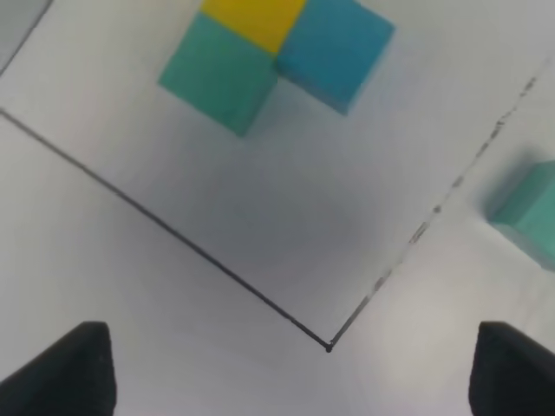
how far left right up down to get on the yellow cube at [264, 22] left: 10 mm, up: 61 mm
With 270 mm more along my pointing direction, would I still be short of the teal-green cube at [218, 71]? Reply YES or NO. NO
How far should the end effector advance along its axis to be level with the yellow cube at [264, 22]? approximately 147 mm
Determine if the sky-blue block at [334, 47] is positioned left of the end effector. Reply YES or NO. NO
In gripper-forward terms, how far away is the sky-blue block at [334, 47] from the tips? approximately 142 mm
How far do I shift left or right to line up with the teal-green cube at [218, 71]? left: 31 mm
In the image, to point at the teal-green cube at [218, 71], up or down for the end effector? up
